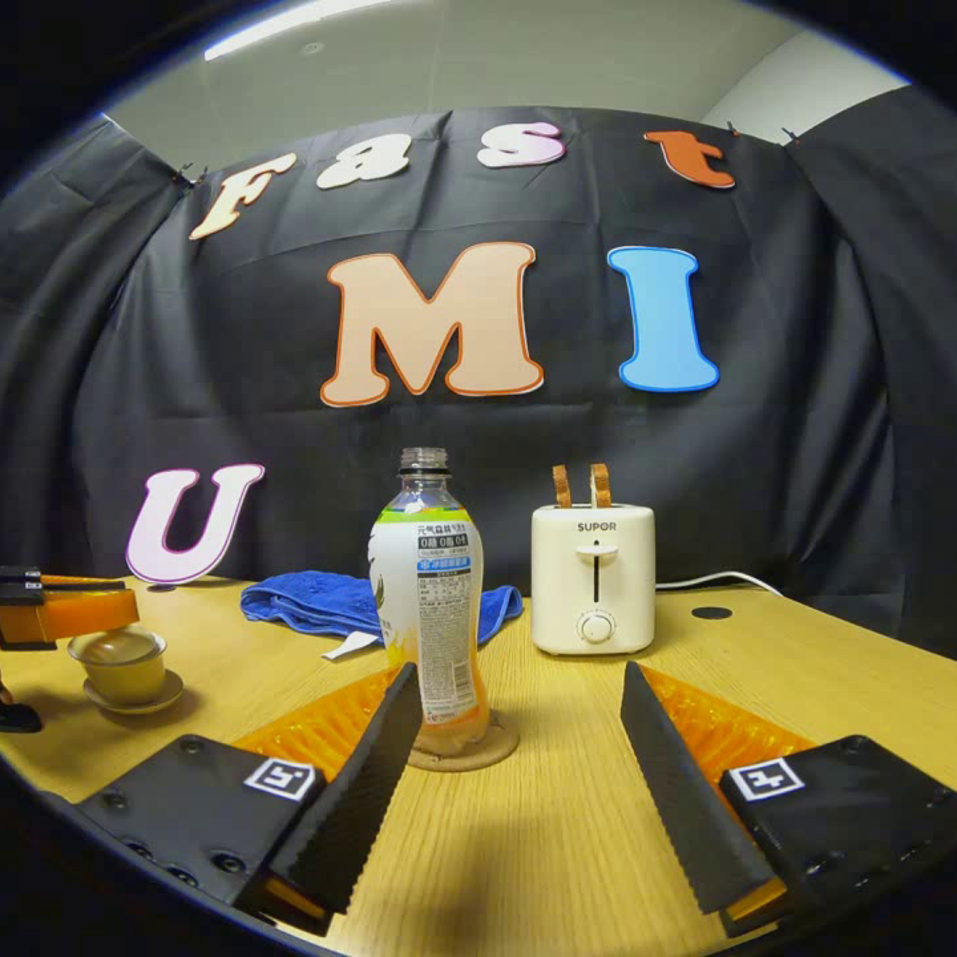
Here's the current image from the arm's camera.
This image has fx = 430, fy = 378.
If the bottle near (425, 542) slides left in the image, does the sideways gap between it and the smooth white toaster get smaller?
=> No
A person faces the camera. To push the bottle near (425, 542) toward the smooth white toaster, which way should they slide it, their right or left?
=> Left
Subtracting the camera distance of the smooth white toaster from that of the bottle near (425, 542), is the result positive or negative?
=> Negative
